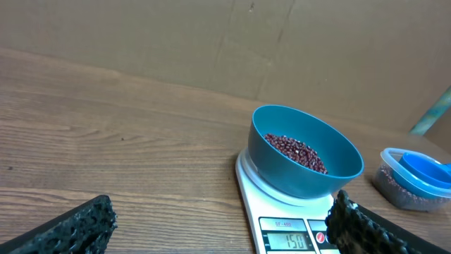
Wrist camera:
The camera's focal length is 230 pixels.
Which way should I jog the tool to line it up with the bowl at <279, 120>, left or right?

The bowl at <279, 120>? right.

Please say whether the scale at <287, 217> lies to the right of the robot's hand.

yes

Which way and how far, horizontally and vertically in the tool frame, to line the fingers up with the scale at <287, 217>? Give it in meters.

The gripper should go 0.081 meters right and 0.168 meters down.

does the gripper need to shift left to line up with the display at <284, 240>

no

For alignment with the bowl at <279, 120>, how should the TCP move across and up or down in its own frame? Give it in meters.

The in-plane displacement from the gripper axis to the bowl at <279, 120> amounts to 0.093 meters right and 0.095 meters down.

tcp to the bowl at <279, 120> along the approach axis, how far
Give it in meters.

The bowl at <279, 120>: 0.300 meters.

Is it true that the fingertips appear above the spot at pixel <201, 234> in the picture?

Yes.

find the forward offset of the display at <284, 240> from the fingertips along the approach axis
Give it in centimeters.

Around 11.6 centimeters to go.

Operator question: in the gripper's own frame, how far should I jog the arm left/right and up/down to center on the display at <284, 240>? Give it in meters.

You'd move 0.070 meters right and 0.171 meters down.

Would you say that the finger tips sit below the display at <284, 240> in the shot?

No.

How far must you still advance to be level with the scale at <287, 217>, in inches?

Approximately 5.8 inches.

